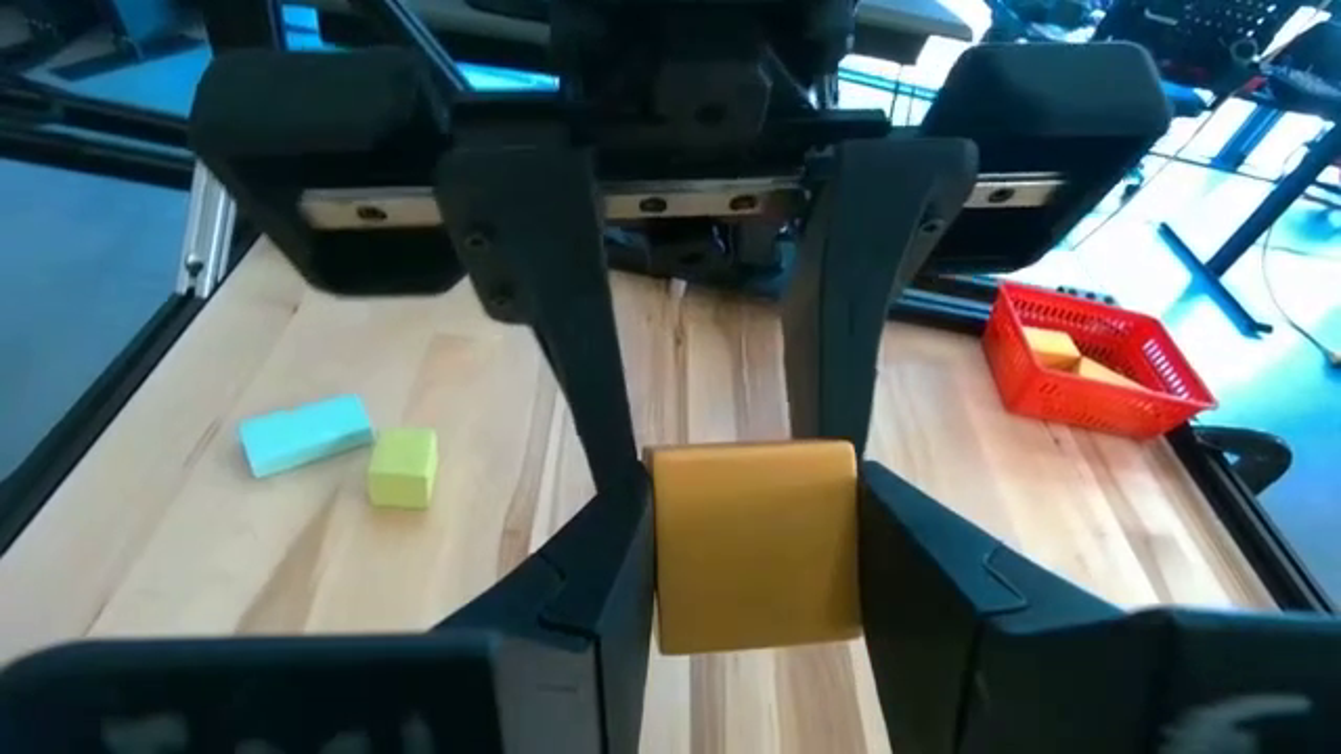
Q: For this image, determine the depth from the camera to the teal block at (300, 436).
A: 35.8 centimetres.
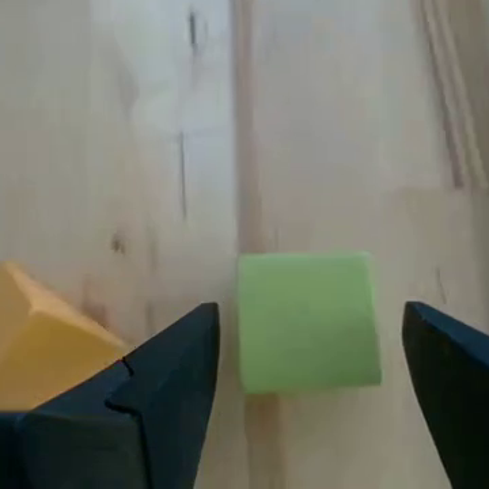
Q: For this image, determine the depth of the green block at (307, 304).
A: 9.7 centimetres.
